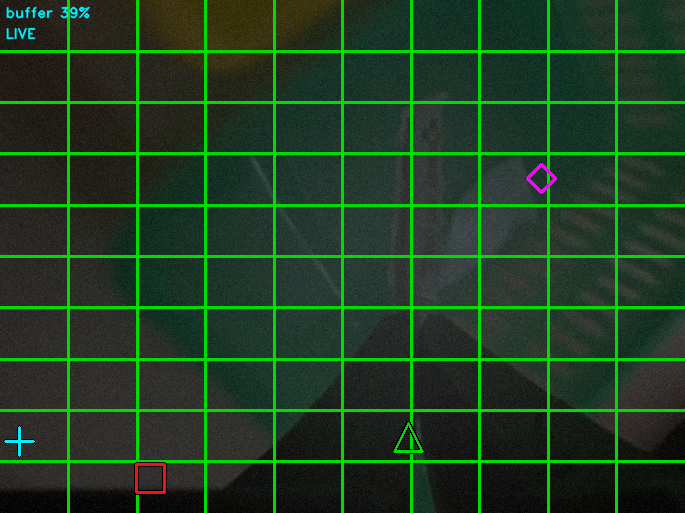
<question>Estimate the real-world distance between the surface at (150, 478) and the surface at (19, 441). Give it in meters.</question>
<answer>0.035</answer>
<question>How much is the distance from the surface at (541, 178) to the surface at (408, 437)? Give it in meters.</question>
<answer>0.157</answer>
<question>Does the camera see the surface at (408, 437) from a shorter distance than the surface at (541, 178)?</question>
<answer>Yes.</answer>
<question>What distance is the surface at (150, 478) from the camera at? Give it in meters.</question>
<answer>0.184</answer>
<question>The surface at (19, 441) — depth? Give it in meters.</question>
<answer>0.166</answer>
